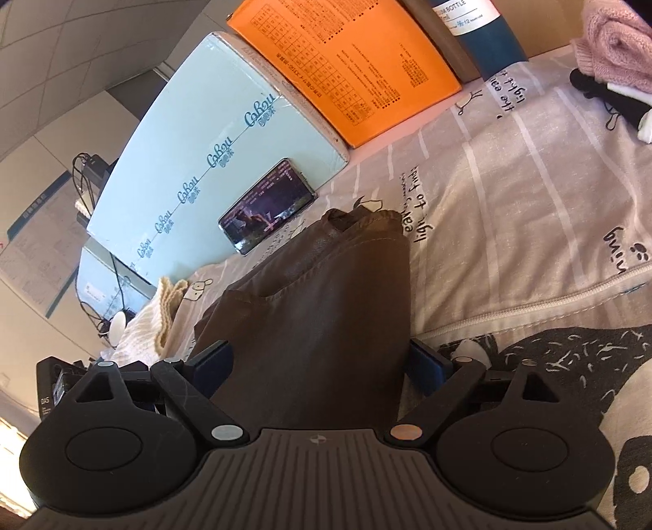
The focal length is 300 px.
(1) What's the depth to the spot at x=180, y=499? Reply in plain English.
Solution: Close to 0.037 m.
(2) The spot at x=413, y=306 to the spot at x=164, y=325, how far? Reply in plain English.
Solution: That's roughly 0.438 m.
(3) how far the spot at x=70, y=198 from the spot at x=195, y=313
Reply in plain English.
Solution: Around 2.656 m.
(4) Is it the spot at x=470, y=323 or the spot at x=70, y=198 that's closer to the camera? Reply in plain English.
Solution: The spot at x=470, y=323 is closer.
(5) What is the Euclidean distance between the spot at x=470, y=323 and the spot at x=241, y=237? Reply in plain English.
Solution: roughly 0.402 m
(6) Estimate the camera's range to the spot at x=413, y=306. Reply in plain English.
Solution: About 0.167 m from the camera.
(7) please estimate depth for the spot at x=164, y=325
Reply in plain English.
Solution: The camera is 0.466 m from the spot at x=164, y=325.
